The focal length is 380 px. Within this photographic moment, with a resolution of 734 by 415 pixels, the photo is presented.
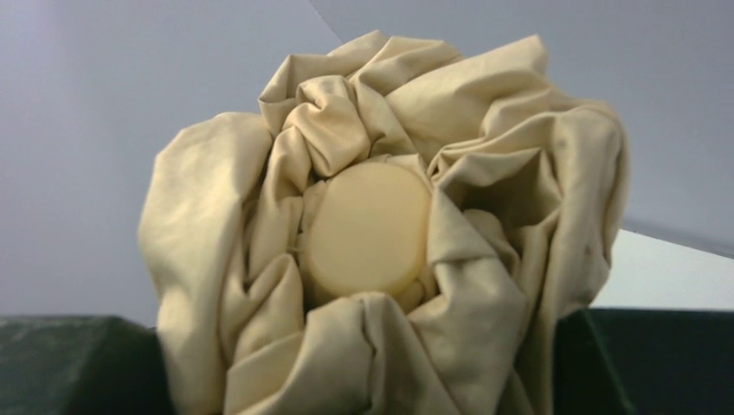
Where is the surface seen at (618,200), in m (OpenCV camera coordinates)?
(0.056, -0.001, 0.081)

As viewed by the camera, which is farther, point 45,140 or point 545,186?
point 45,140

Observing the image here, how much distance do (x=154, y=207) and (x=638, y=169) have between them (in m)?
0.572

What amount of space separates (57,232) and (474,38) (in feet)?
2.380

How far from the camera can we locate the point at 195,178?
81 millimetres

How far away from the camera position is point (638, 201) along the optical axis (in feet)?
1.747

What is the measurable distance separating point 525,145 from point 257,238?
60mm

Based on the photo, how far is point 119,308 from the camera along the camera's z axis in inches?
27.15

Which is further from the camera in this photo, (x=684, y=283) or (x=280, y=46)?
(x=280, y=46)

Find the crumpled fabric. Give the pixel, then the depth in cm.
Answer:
[485,286], 6.6 cm

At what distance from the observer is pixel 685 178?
439mm

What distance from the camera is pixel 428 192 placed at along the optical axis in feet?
0.266

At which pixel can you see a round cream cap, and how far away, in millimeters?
(367,228), 80 millimeters

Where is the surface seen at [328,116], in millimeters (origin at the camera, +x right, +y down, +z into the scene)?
(-9, -22, 91)

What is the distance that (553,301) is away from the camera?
2.67 inches

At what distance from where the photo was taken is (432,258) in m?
0.071

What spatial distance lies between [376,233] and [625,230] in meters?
0.644

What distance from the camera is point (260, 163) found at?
85 mm

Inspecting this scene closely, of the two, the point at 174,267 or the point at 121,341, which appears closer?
the point at 121,341
